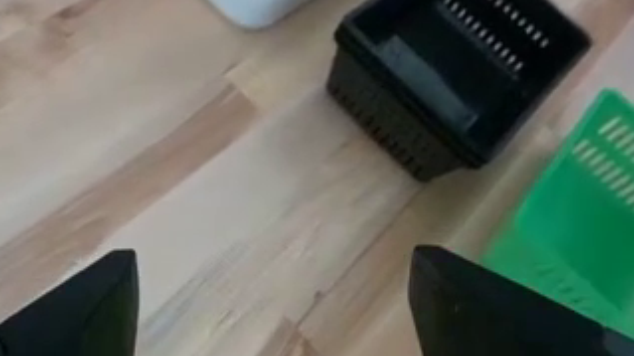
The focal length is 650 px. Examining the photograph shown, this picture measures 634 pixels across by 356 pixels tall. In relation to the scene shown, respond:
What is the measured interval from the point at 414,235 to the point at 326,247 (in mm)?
61

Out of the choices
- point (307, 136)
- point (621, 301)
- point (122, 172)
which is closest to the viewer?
point (122, 172)

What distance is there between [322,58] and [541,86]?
0.465ft

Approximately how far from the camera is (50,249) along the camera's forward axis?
0.308 meters

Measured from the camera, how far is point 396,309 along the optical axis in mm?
378

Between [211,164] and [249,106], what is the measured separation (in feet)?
0.169

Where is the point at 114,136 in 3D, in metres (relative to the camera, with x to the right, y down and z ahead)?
(-0.115, -0.024, 0.351)

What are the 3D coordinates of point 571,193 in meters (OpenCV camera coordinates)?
(0.174, 0.011, 0.480)

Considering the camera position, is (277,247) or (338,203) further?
(338,203)

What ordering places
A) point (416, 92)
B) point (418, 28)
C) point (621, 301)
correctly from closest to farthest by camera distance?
point (416, 92) < point (621, 301) < point (418, 28)

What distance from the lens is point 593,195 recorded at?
488 millimetres

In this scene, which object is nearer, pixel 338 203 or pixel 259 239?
pixel 259 239

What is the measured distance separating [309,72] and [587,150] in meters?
0.202

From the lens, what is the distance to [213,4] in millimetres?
426

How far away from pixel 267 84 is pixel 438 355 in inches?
13.07

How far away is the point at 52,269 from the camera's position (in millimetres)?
304

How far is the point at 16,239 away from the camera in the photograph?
303 millimetres

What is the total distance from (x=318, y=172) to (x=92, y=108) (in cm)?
14.1

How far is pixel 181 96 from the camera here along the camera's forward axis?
0.383 meters

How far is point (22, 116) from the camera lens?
1.093 ft

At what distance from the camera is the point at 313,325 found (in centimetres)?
35.1

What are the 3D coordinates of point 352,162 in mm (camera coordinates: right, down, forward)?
(21, -10, 414)

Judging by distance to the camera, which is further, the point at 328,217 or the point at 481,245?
the point at 481,245
